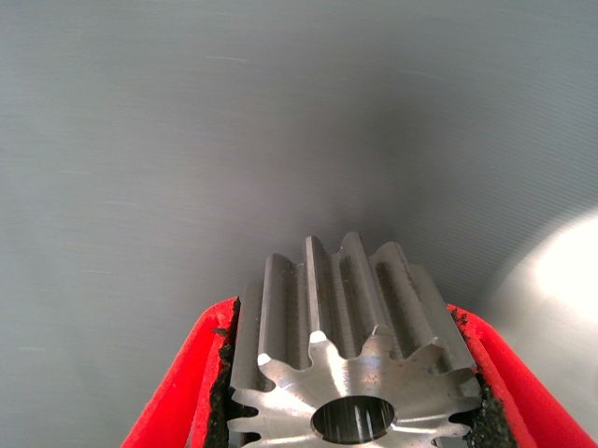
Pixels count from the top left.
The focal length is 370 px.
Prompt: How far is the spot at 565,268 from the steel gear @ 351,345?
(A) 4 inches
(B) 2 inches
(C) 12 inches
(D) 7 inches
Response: A

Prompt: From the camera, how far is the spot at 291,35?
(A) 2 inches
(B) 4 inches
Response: B

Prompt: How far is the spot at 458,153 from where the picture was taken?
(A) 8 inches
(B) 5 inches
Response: B

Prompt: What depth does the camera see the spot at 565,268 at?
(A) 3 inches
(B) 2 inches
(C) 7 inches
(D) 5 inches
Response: D

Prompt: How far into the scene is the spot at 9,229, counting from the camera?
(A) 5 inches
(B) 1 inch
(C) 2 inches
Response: A

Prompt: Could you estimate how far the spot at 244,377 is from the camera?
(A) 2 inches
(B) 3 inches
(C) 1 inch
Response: B

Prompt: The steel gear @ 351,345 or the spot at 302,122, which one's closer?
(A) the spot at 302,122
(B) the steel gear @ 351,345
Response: B

